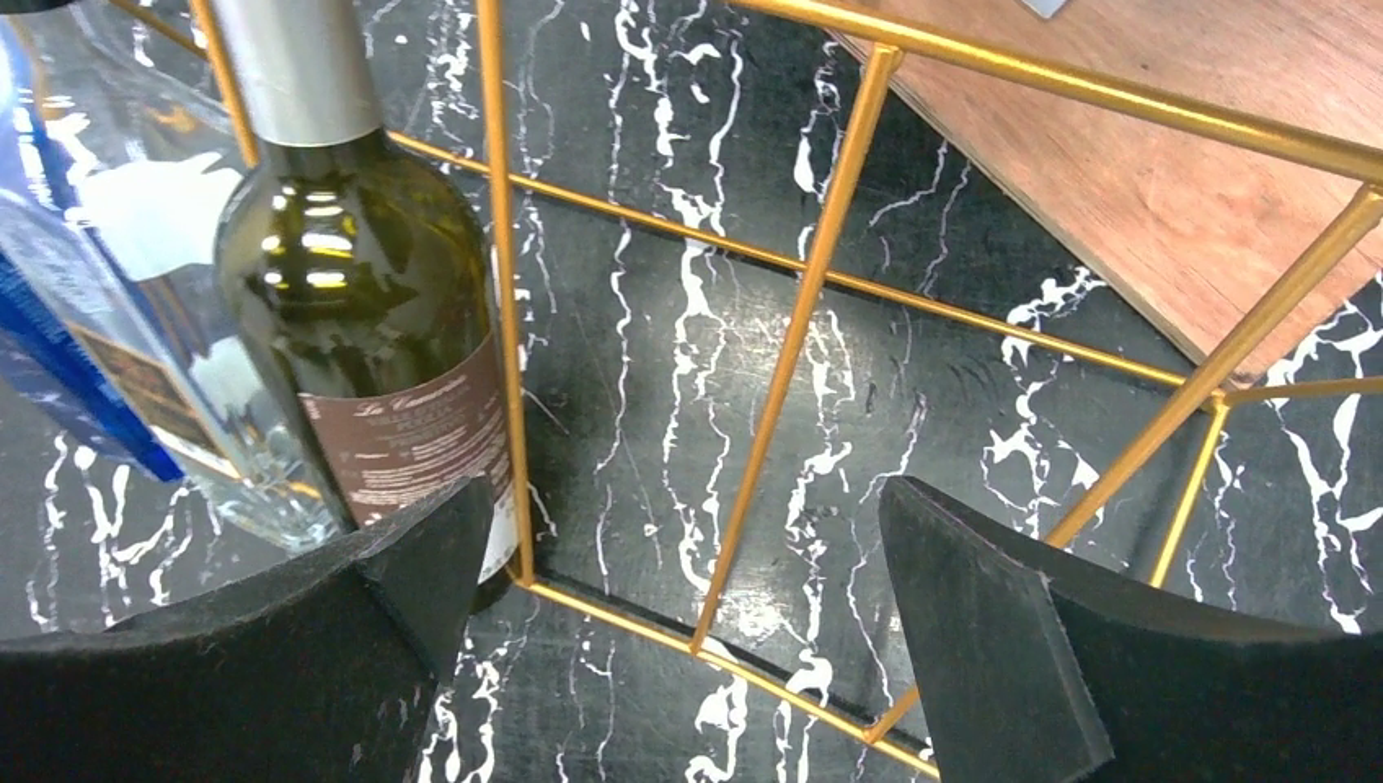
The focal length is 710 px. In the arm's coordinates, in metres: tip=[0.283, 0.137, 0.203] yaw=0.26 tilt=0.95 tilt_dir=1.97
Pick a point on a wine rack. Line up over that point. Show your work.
Wine rack: pixel (1251, 131)
Where the gripper would land: (750, 459)
Error right in the picture ≈ 0.107 m
Error up in the picture ≈ 0.059 m
Picture right, in the arm's axes = (cos(yaw), sin(yaw)) = (cos(0.26), sin(0.26)) = (0.966, 0.257)
Picture up, in the arm's axes = (-sin(yaw), cos(yaw)) = (-0.257, 0.966)
Move = error right × picture right + error up × picture up = 0.107 × (0.966, 0.257) + 0.059 × (-0.257, 0.966) = (0.088, 0.084) m
New position = tip + move = (0.283, 0.137) + (0.088, 0.084) = (0.371, 0.221) m
Distance to move = √(0.088² + 0.084²) = 0.122 m
Lined up before the move (within 0.02 m)? 0.122 ≥ 0.02, so no
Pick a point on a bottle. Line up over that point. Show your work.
Bottle: pixel (353, 260)
Where the gripper would land: (750, 459)
Error right in the picture ≈ -0.079 m
Error up in the picture ≈ 0.055 m
Picture right, in the arm's axes = (cos(yaw), sin(yaw)) = (cos(0.26), sin(0.26)) = (0.966, 0.257)
Picture up, in the arm's axes = (-sin(yaw), cos(yaw)) = (-0.257, 0.966)
Move = error right × picture right + error up × picture up = -0.079 × (0.966, 0.257) + 0.055 × (-0.257, 0.966) = (-0.090, 0.033) m
New position = tip + move = (0.283, 0.137) + (-0.090, 0.033) = (0.193, 0.170) m
Distance to move = √((-0.090)² + 0.033²) = 0.096 m
Lined up before the move (within 0.02 m)? 0.096 ≥ 0.02, so no
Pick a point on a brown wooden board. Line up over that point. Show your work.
Brown wooden board: pixel (1188, 216)
Where the gripper would land: (750, 459)
Error right in the picture ≈ 0.189 m
Error up in the picture ≈ 0.102 m
Picture right, in the arm's axes = (cos(yaw), sin(yaw)) = (cos(0.26), sin(0.26)) = (0.966, 0.257)
Picture up, in the arm's axes = (-sin(yaw), cos(yaw)) = (-0.257, 0.966)
Move = error right × picture right + error up × picture up = 0.189 × (0.966, 0.257) + 0.102 × (-0.257, 0.966) = (0.156, 0.147) m
New position = tip + move = (0.283, 0.137) + (0.156, 0.147) = (0.439, 0.284) m
Distance to move = √(0.156² + 0.147²) = 0.214 m
Lined up before the move (within 0.02 m)? 0.214 ≥ 0.02, so no
